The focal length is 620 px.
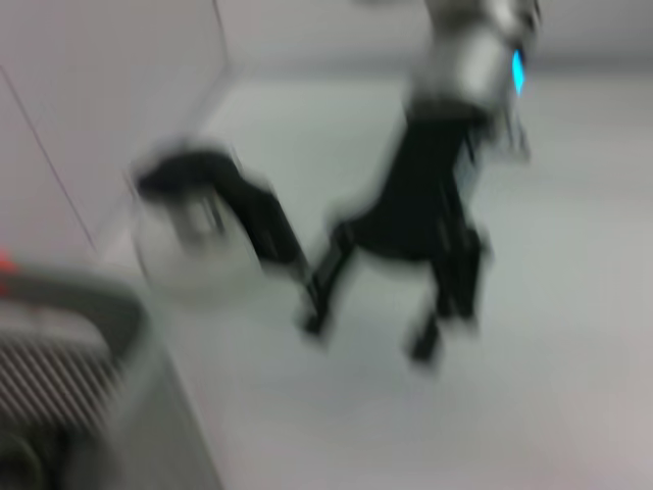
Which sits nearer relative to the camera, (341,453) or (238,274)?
(341,453)

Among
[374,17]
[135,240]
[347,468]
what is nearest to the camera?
[347,468]

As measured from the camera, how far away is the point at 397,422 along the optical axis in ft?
1.41

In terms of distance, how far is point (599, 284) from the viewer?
49.9 cm

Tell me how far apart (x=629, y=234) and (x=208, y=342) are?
367 millimetres

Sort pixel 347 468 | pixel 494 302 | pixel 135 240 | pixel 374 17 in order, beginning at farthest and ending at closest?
pixel 374 17 > pixel 135 240 > pixel 494 302 > pixel 347 468

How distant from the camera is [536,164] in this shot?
0.63m

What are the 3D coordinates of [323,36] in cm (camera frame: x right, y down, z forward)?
(0.5, -27.5, 81.0)

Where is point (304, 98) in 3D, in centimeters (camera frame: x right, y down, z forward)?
(-2.0, -19.4, 80.3)

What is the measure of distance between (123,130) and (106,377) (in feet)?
1.15

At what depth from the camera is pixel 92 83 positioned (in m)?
0.59

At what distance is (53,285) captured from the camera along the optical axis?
0.32 metres

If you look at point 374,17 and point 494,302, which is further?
point 374,17

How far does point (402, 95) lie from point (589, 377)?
1.461 feet

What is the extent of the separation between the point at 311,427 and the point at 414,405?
74 mm

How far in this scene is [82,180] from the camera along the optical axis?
592 millimetres

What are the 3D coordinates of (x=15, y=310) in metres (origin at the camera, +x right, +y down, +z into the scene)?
(-0.171, 0.035, 0.352)

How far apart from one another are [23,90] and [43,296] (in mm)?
260

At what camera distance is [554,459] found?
39.5cm

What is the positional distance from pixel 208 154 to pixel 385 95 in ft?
1.12

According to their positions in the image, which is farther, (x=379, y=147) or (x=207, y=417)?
(x=379, y=147)

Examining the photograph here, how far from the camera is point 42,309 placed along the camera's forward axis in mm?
338

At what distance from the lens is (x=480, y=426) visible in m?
0.42
